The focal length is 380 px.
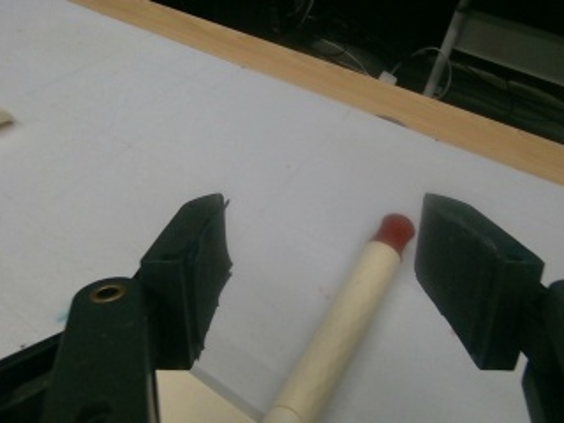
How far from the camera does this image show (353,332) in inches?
7.39

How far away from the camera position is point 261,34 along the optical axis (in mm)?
1572

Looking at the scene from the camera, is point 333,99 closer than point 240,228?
No

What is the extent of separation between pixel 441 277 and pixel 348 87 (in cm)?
34.8

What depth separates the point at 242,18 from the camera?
4.732ft

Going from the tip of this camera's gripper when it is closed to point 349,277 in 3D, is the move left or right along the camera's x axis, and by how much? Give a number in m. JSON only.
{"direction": "right", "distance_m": 0.025}

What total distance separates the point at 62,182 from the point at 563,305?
0.29 metres

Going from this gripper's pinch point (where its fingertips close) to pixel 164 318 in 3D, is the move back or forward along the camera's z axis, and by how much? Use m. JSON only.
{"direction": "back", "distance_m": 0.037}

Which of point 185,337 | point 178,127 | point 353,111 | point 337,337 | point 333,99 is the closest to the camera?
point 185,337

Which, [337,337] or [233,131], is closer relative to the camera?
[337,337]

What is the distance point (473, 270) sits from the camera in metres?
0.08

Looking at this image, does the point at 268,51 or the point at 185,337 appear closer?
the point at 185,337

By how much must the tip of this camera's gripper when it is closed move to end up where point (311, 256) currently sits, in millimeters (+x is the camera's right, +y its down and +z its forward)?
(6, 21, 125)

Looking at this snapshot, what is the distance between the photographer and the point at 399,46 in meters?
1.61

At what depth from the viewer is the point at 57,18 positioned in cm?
42.9

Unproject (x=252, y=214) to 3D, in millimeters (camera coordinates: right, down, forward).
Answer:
(-19, 2, 257)

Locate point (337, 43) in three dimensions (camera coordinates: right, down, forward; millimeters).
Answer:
(272, -822, 1858)

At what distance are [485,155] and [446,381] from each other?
22.6 centimetres

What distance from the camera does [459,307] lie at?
0.09m

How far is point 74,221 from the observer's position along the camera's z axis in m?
0.24

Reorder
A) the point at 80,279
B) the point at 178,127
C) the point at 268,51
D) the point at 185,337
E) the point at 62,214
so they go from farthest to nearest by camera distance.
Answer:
the point at 268,51
the point at 178,127
the point at 62,214
the point at 80,279
the point at 185,337

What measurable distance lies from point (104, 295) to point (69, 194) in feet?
0.72

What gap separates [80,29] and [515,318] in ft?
1.59

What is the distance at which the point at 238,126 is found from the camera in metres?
0.32

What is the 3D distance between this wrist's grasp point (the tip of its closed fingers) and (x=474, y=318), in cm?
4.6

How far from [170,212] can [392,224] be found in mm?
142

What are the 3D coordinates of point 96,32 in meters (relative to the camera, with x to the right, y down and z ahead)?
(-0.200, -0.193, 0.415)
